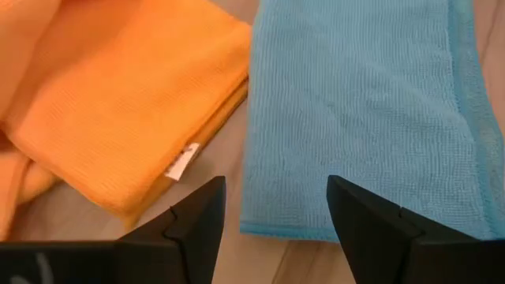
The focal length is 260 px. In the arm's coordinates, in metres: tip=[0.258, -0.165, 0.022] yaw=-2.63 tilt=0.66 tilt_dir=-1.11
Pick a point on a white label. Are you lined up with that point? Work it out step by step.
White label: at (174, 172)
Going straight down, the gripper lands at: (271, 196)
Offset right in the picture ≈ -0.052 m
Offset up in the picture ≈ 0.012 m
Picture right, in the arm's axes = (cos(yaw), sin(yaw)) = (cos(-2.63), sin(-2.63)) = (-0.872, -0.490)
Picture up, in the arm's axes = (-sin(yaw), cos(yaw)) = (0.490, -0.872)
Move = offset right × picture right + offset up × picture up = -0.052 × (-0.872, -0.490) + 0.012 × (0.490, -0.872) = (0.051, 0.015) m
Target = tip + move = (0.258, -0.165) + (0.051, 0.015) = (0.309, -0.150) m
Length of the move = √(0.051² + 0.015²) = 0.053 m
Lined up (within 0.02 m)? 0.053 ≥ 0.02, so no
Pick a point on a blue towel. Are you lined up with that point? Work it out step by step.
Blue towel: at (371, 113)
Going straight down, the gripper lands at: (271, 196)
Offset right in the picture ≈ 0.062 m
Offset up in the picture ≈ 0.050 m
Picture right, in the arm's axes = (cos(yaw), sin(yaw)) = (cos(-2.63), sin(-2.63)) = (-0.872, -0.490)
Picture up, in the arm's axes = (-sin(yaw), cos(yaw)) = (0.490, -0.872)
Move = offset right × picture right + offset up × picture up = 0.062 × (-0.872, -0.490) + 0.050 × (0.490, -0.872) = (-0.030, -0.074) m
Target = tip + move = (0.258, -0.165) + (-0.030, -0.074) = (0.228, -0.239) m
Length of the move = √((-0.030)² + (-0.074)²) = 0.080 m
Lined up (within 0.02 m)? 0.080 ≥ 0.02, so no
